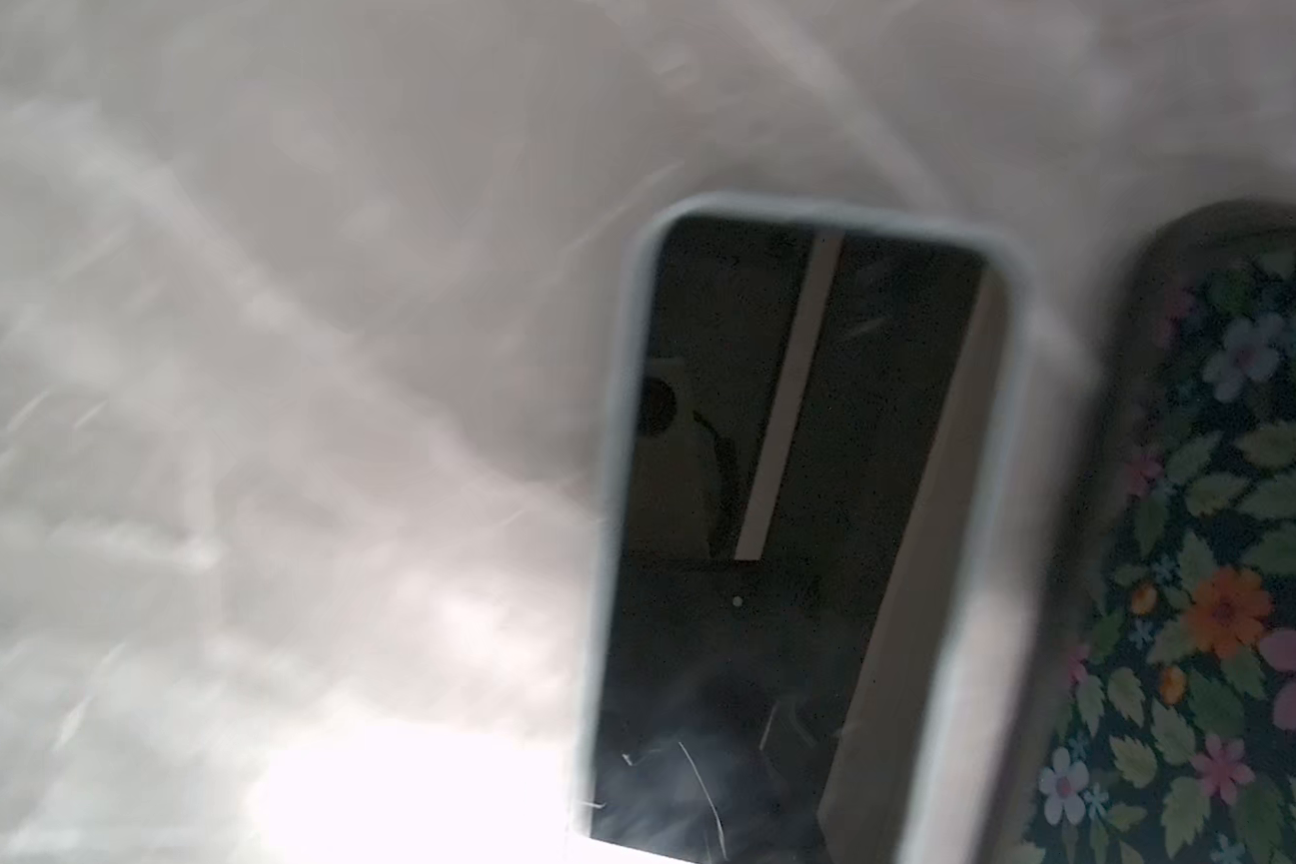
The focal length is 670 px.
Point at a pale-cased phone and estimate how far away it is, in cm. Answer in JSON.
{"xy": [779, 593], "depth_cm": 14.5}
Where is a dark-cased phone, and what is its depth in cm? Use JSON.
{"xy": [1259, 616], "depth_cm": 13.1}
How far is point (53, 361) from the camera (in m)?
0.14
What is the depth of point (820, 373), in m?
0.14
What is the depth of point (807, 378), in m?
0.14
